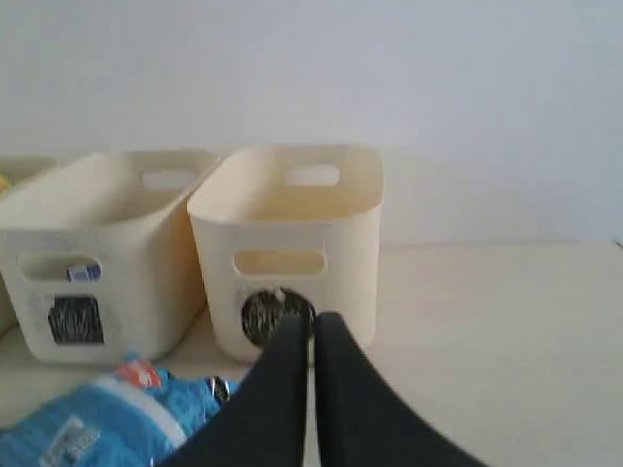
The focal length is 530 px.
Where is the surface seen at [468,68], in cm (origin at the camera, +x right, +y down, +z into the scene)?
(18.1, -18.9, 60.0)

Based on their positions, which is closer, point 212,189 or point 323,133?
point 212,189

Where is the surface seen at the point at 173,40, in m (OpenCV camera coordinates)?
(-0.159, -0.224, 0.602)

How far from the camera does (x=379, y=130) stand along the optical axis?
638 mm

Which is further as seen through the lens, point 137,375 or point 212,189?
point 212,189

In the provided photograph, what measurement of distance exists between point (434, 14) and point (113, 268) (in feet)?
1.399

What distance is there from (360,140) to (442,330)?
0.250m

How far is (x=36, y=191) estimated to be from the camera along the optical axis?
0.551 meters

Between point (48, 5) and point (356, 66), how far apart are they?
1.170 feet

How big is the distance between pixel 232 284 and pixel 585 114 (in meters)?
0.459

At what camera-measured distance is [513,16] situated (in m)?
0.572

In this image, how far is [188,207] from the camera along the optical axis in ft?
1.520

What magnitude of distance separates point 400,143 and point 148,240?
0.334 metres

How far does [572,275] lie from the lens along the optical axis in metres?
0.621

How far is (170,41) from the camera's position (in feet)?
1.979

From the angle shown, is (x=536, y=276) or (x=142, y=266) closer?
(x=142, y=266)

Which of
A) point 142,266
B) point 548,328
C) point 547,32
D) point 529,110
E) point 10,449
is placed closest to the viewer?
point 10,449

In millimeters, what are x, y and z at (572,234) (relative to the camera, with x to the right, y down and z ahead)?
(338, 1, 687)

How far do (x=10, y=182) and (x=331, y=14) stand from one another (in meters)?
0.449

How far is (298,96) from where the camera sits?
0.625 meters

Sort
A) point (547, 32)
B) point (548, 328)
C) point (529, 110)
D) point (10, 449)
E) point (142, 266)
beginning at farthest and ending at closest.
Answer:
point (529, 110), point (547, 32), point (548, 328), point (142, 266), point (10, 449)

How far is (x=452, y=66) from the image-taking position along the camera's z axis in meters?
0.600

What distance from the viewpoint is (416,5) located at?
572 mm
